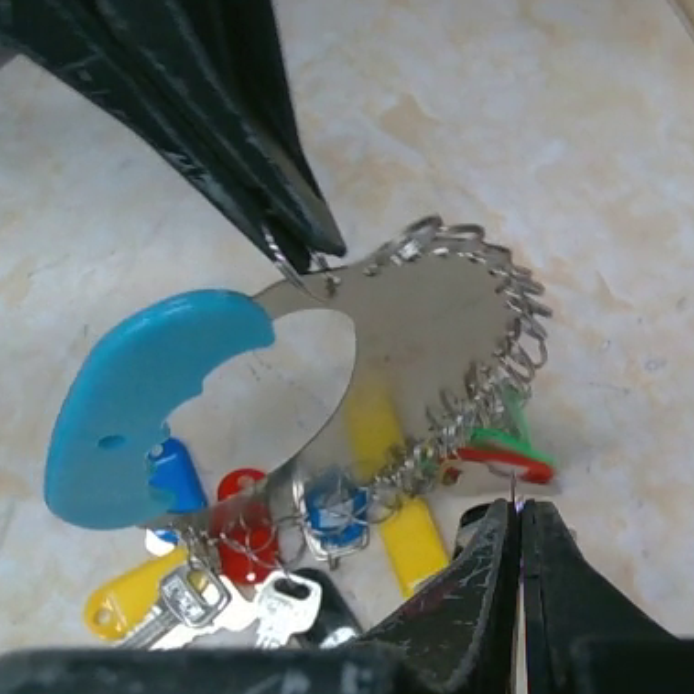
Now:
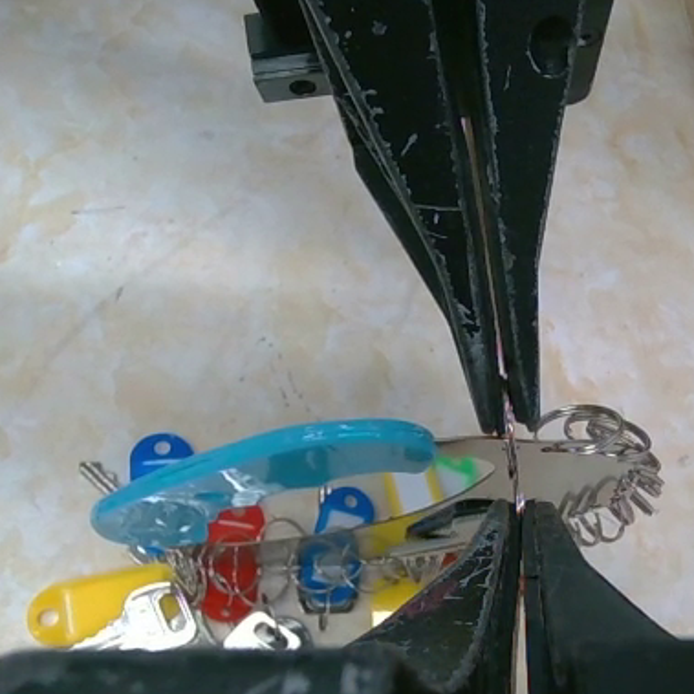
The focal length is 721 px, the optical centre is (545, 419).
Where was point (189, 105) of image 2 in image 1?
[103, 143]
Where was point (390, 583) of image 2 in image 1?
[395, 509]
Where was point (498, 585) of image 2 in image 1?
on the gripper
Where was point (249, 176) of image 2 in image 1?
[172, 186]
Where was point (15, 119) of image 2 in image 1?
out of view
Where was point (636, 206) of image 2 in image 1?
[566, 67]
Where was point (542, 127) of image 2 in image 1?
moved
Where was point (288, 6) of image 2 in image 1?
out of view
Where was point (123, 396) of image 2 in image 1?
hidden
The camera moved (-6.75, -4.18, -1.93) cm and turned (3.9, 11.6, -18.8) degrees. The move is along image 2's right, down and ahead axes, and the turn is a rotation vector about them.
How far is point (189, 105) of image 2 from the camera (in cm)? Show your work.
Same point in image 1: (103, 143)
Lens distortion: too large to triangulate
Estimated depth ≈ 34.2 cm
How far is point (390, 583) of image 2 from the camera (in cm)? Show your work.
Same point in image 1: (395, 509)
Lens distortion: small
With the camera's turn undone = (395, 509) rotated by (-3.9, -11.6, 18.8) degrees = (202, 484)
Shift in x = 202 − 390 = -188 px
Pixels from centre = 202 − 545 = -343 px
Depth = (focal length × move right − pixels from centre × move ahead) ÷ shift = (721 × (-6.75) − (-343) × (-1.93)) ÷ (-188) = (-4866.75 − 661.99) ÷ (-188) = -5528.74 ÷ (-188) = 29.4 cm
